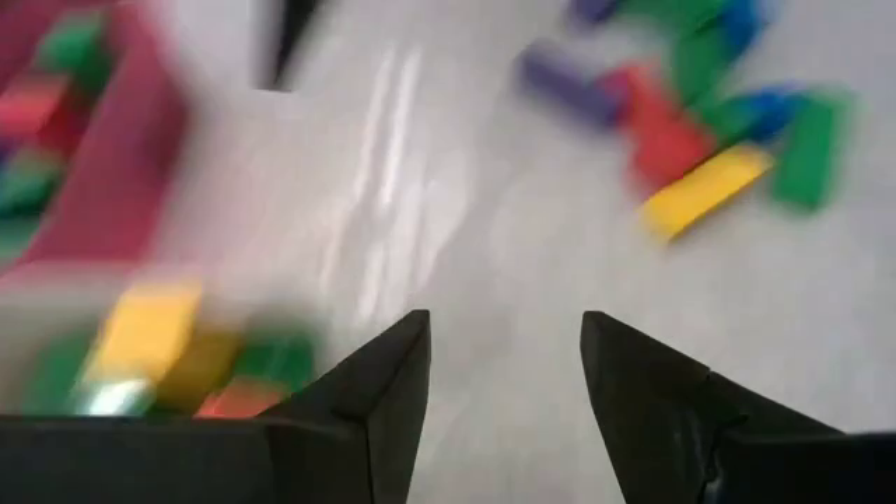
How wide do my fingers need to spread to hold the long yellow block @ (676, 207)?
Answer: My estimate is 2.5 cm.
